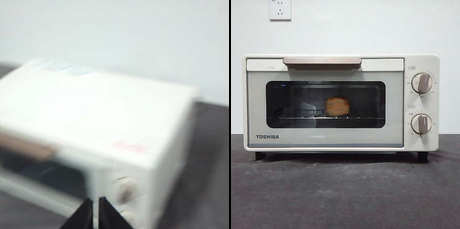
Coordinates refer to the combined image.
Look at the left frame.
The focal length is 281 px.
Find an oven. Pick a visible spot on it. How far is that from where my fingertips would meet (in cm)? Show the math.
Where the fingertips would meet: pixel (96, 207), depth: about 12.3 cm
Oven: pixel (83, 147), depth: about 38.7 cm
Ahead = object depth - fingertip depth = 38.7 - 12.3 = 26.4 cm
Right of the fingertips: about -1.6 cm
Down from the fingertips: about -1.9 cm
Total distance = sqrt(ahead^2 + right^2 + down^2) = sqrt(26.4^2 + (-1.6)^2 + (-1.9)^2) = 26.5 cm
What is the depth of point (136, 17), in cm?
72.8
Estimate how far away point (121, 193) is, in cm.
37.6
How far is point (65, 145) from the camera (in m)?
0.400
